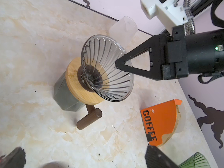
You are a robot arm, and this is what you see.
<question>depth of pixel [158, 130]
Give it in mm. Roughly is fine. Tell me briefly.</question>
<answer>443mm, roughly.</answer>
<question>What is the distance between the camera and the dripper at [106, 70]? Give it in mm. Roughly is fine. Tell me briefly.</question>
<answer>Roughly 264mm from the viewpoint.</answer>
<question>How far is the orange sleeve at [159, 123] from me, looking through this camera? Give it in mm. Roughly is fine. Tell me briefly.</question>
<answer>Around 445mm.</answer>
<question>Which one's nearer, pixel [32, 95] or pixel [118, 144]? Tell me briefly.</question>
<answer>Pixel [32, 95] is closest.</answer>
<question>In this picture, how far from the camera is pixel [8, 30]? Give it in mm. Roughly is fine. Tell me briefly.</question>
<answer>292mm.</answer>
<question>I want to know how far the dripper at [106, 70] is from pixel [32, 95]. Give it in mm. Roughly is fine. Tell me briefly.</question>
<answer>They're about 179mm apart.</answer>
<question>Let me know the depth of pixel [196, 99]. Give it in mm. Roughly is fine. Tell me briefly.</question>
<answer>811mm.</answer>
